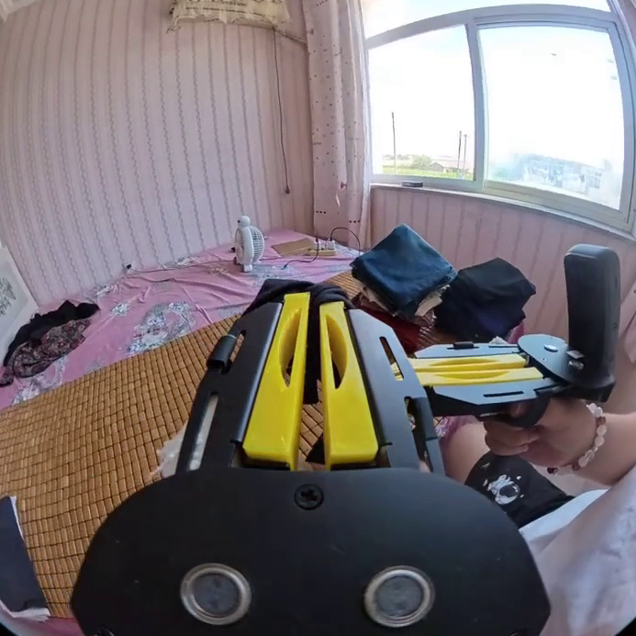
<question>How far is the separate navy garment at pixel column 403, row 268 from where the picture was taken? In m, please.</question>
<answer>1.06 metres.</answer>
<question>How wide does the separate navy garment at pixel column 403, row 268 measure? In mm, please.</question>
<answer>That'd be about 313 millimetres.</answer>
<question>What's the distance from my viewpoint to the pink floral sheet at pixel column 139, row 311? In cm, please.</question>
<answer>That's 159 centimetres.</answer>
